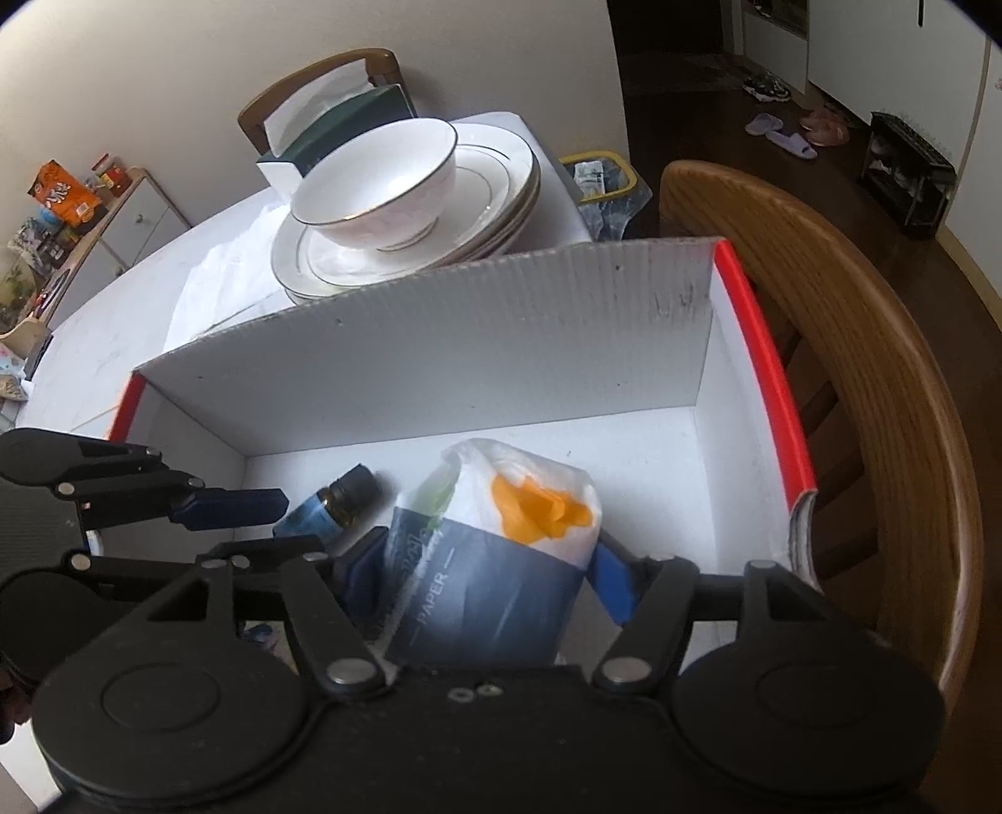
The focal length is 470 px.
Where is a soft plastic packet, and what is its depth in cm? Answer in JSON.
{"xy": [492, 543], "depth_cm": 11.2}
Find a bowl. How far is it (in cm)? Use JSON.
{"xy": [398, 210], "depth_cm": 23.3}
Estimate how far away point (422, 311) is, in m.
0.17
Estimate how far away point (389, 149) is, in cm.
27.2
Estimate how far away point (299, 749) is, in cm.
4.1
